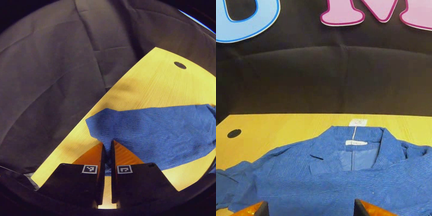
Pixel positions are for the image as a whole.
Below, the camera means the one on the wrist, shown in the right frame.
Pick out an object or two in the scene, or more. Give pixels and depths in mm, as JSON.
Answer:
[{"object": "jacket", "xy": [337, 193], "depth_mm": 273}]

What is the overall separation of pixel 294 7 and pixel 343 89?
323 millimetres

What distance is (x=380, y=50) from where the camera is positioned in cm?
44.8

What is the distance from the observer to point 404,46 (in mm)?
420

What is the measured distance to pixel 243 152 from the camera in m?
0.456

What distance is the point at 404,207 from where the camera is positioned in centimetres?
21.6

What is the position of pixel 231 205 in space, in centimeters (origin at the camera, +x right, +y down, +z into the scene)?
(-18.4, 21.6, 26.1)

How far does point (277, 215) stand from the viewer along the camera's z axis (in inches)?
9.23

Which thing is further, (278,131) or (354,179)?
(278,131)

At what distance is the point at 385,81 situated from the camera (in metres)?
0.501

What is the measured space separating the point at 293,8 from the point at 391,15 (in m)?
0.262

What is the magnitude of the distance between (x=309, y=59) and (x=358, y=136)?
291mm

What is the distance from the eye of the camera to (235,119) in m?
0.679

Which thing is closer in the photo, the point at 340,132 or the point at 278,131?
the point at 340,132

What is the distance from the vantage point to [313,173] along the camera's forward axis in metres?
0.345

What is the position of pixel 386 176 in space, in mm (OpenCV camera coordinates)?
(127, 146, 301)

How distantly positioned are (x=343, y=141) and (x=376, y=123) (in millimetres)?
145

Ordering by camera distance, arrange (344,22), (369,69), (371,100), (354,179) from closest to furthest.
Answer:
(354,179) → (344,22) → (369,69) → (371,100)
